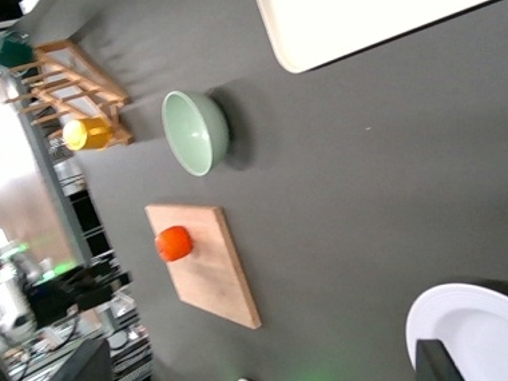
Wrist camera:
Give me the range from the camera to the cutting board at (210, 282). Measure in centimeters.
104.4cm.
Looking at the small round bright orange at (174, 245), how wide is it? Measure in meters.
Roughly 0.069m.
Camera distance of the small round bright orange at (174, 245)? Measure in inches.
40.7in or so.
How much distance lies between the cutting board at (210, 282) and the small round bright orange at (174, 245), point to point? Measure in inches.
My estimate is 4.1in.
